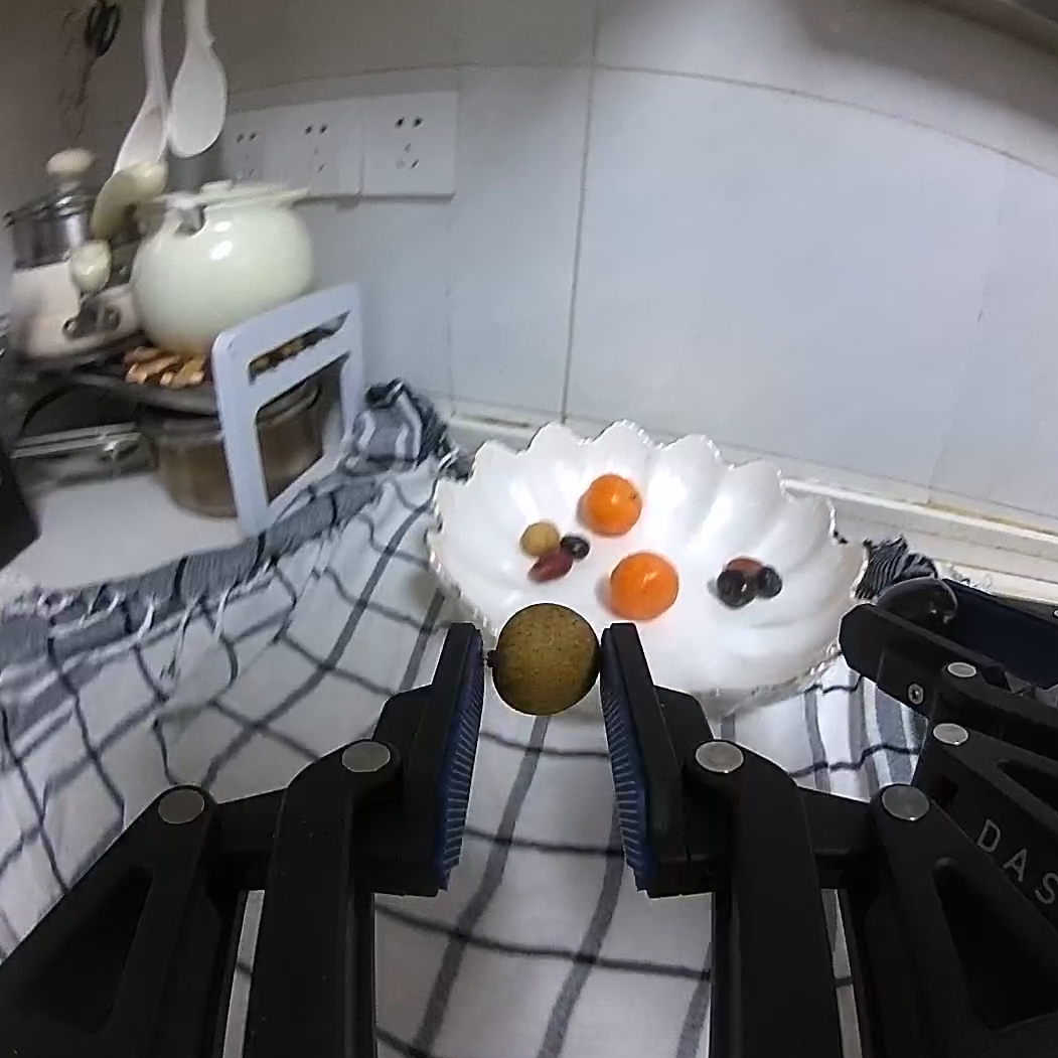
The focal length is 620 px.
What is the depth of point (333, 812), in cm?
6.2
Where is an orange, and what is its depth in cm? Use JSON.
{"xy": [645, 587], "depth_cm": 37.1}
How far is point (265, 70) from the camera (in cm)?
44.0
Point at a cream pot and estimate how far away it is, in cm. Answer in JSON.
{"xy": [225, 255], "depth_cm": 38.6}
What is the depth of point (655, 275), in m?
0.457
